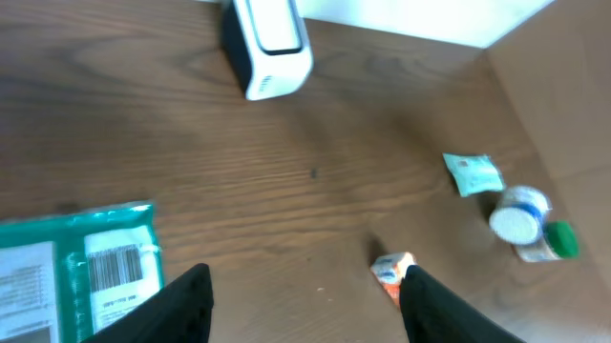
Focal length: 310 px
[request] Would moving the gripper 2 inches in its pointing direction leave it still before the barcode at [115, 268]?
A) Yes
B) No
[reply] A) Yes
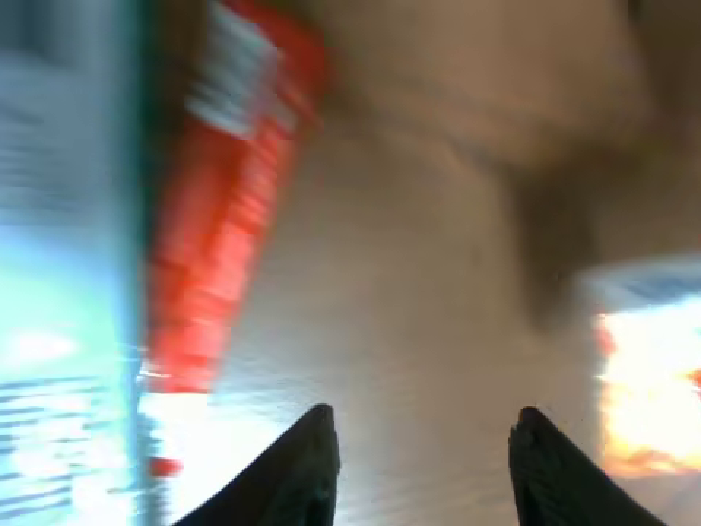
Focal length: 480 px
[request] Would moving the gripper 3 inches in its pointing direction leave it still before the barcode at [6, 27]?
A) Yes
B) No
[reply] B) No
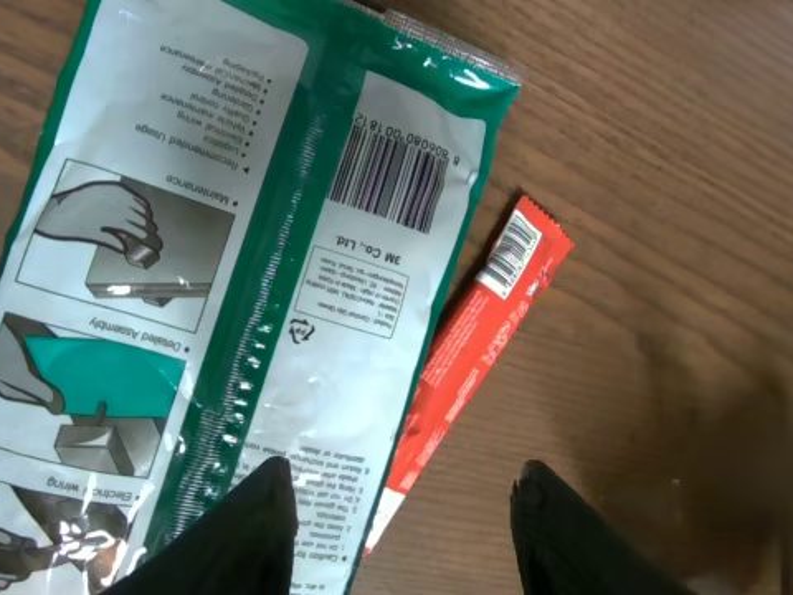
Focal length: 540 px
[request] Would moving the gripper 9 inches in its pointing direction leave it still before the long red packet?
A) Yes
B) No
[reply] B) No
